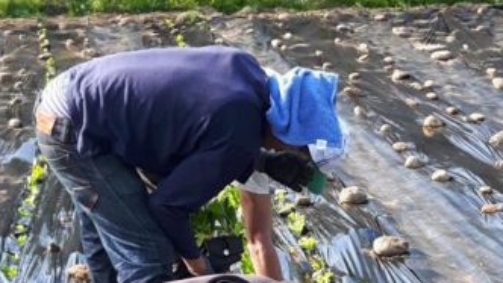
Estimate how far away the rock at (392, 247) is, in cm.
398.4
